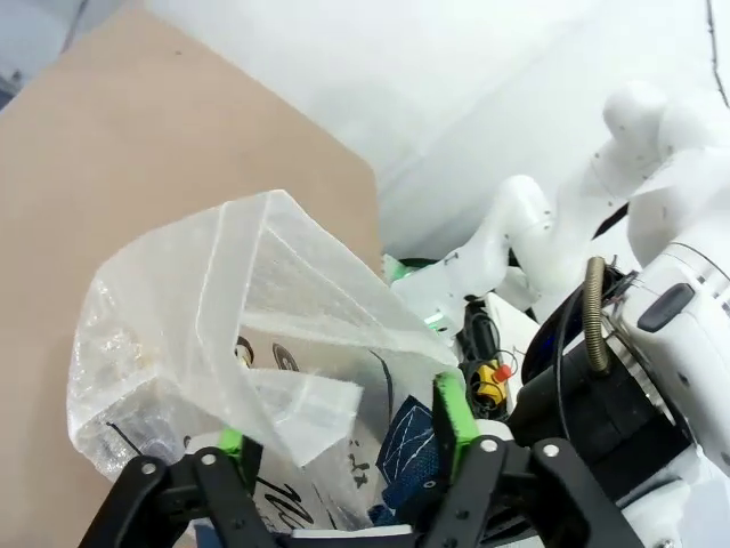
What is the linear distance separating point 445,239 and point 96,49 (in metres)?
1.69

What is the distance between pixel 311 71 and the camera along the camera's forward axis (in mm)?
1242

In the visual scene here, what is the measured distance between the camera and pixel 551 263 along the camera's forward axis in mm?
724

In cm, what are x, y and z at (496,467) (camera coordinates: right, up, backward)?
(3.3, -4.7, -9.3)

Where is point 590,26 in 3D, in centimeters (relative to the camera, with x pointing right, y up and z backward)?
(76.7, 85.9, -107.0)

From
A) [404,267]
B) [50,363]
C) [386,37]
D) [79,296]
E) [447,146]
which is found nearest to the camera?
[50,363]

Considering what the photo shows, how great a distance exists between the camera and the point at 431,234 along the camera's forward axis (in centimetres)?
190.5

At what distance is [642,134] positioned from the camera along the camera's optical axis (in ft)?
1.53

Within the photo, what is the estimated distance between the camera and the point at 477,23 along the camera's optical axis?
109.5cm

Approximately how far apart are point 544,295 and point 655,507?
2.314 feet

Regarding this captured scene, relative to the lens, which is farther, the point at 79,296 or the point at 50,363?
the point at 79,296

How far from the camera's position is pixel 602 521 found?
2.68 inches

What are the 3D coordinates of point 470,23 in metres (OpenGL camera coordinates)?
(0.331, 0.801, -1.093)

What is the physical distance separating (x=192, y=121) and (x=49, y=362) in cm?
38.2

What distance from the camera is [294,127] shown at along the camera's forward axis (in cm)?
70.3

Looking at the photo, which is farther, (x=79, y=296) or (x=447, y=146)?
(x=447, y=146)

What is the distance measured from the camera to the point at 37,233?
11.76 inches

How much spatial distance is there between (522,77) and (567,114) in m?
0.26

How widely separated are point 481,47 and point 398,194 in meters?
0.71

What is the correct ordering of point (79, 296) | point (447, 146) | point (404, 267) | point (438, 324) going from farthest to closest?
1. point (447, 146)
2. point (404, 267)
3. point (438, 324)
4. point (79, 296)

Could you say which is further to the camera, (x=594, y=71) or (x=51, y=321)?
(x=594, y=71)

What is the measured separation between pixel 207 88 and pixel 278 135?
0.14 meters

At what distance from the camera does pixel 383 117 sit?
1399mm
